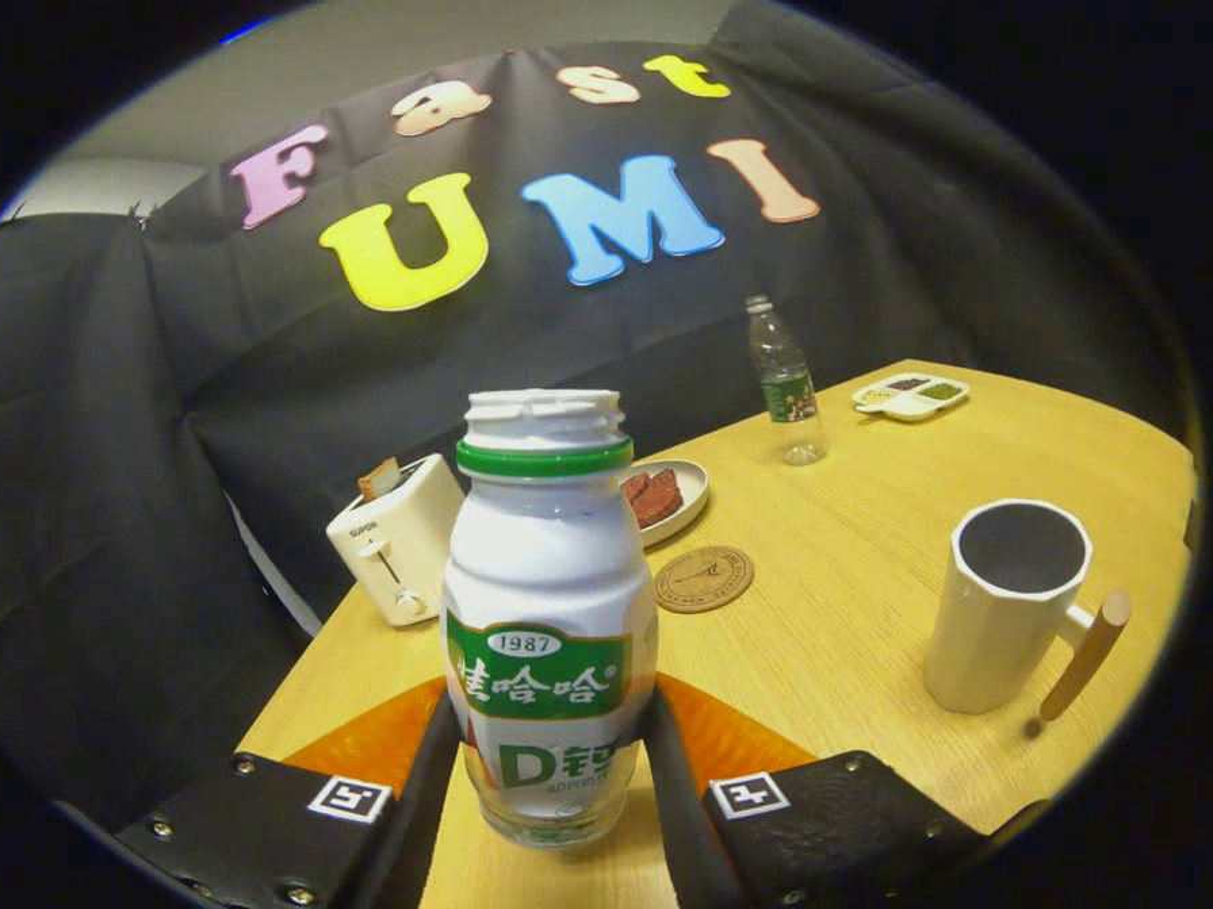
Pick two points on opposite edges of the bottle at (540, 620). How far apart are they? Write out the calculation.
Real span ≈ 5.0 cm
Endpoints: (442, 620), (657, 620)
Apparent span = 657 − 442 = 215 px
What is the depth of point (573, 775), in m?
0.101
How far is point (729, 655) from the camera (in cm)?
24.3
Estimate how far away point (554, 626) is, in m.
0.088
